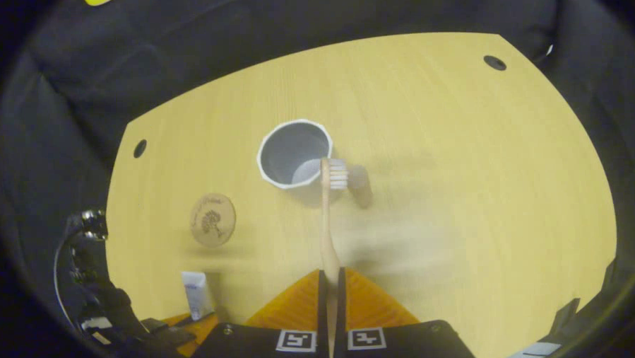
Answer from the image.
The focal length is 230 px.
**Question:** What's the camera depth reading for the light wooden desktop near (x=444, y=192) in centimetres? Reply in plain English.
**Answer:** About 26.9 cm.

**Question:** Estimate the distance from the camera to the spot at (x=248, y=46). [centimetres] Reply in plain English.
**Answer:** 46.8 cm from the camera.

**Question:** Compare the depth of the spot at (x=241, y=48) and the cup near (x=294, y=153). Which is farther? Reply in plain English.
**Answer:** The spot at (x=241, y=48) is farther.

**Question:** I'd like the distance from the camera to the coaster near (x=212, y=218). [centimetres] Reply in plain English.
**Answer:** About 33.0 cm.

